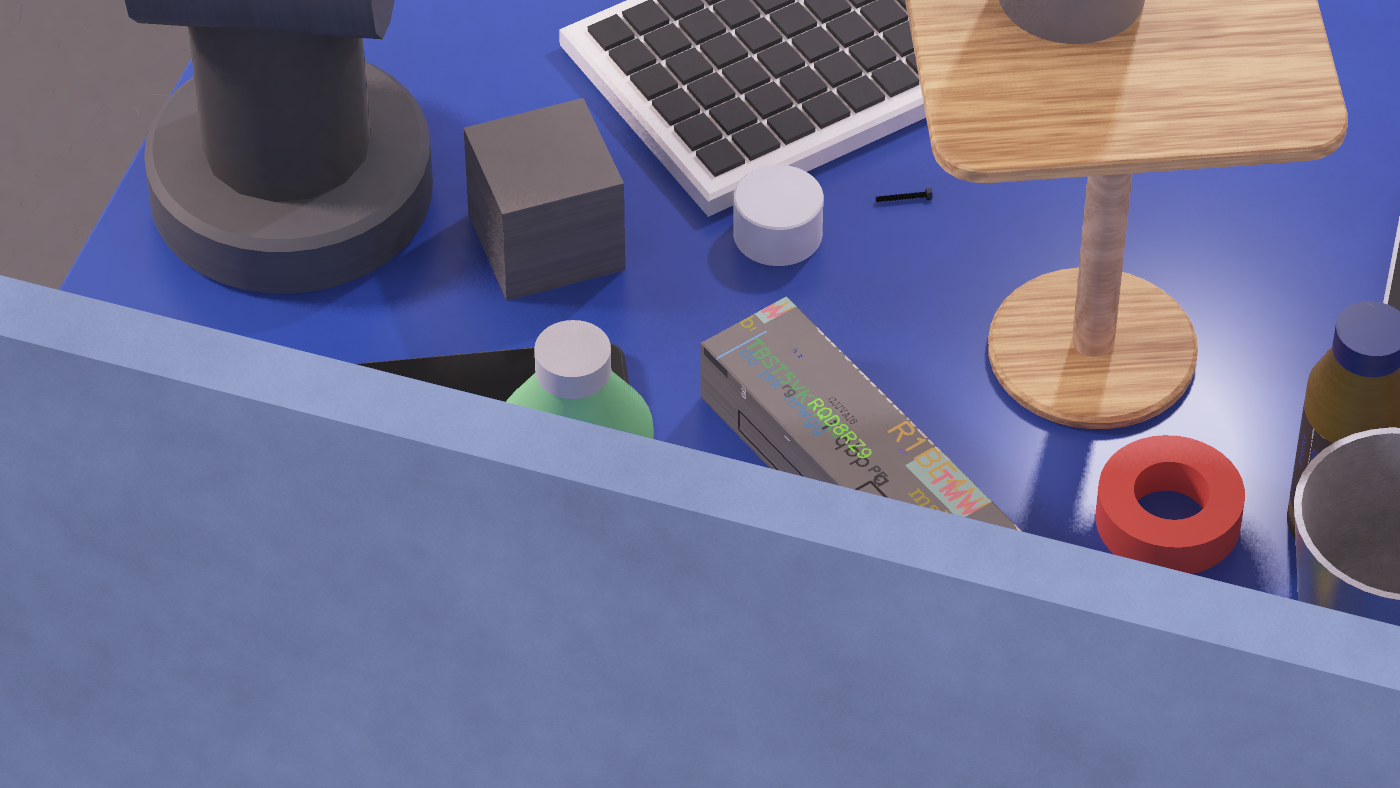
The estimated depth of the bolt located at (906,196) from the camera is 7 feet.
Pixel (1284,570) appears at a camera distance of 6 feet.
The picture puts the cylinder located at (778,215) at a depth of 7 feet.
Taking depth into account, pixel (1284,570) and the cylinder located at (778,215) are 1 foot apart.
